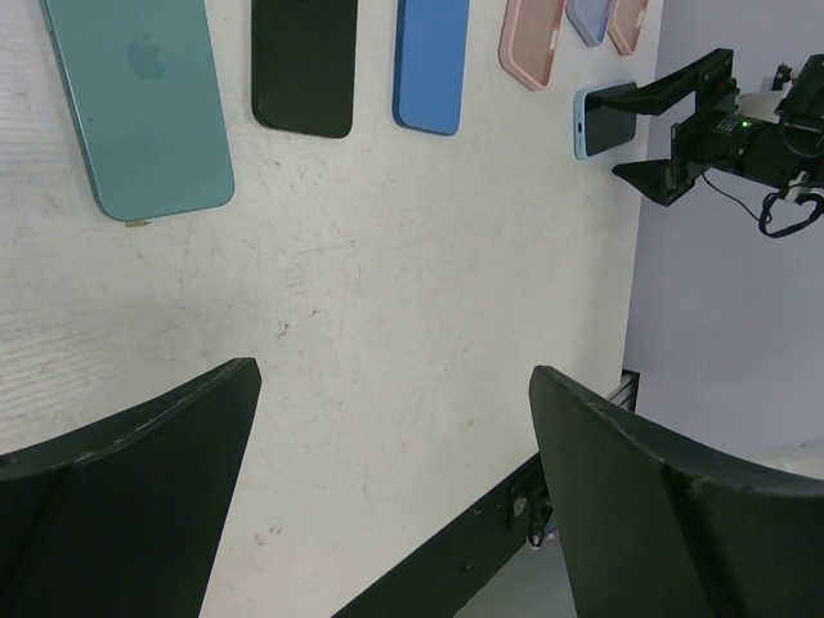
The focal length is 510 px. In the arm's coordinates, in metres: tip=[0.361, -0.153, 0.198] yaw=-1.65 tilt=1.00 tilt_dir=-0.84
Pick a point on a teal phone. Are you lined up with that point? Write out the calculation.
Teal phone: at (135, 61)
Going straight down, the gripper lands at: (153, 291)
Offset right in the picture ≈ -0.001 m
Offset up in the picture ≈ 0.113 m
Picture right, in the arm's axes = (cos(yaw), sin(yaw)) = (cos(-1.65), sin(-1.65)) = (-0.079, -0.997)
Picture up, in the arm's axes = (-sin(yaw), cos(yaw)) = (0.997, -0.079)
Move = offset right × picture right + offset up × picture up = -0.001 × (-0.079, -0.997) + 0.113 × (0.997, -0.079) = (0.113, -0.008) m
New position = tip + move = (0.361, -0.153) + (0.113, -0.008) = (0.474, -0.161) m
Distance to move = √(0.113² + (-0.008)²) = 0.113 m
Lined up (within 0.02 m)? 0.113 ≥ 0.02, so no
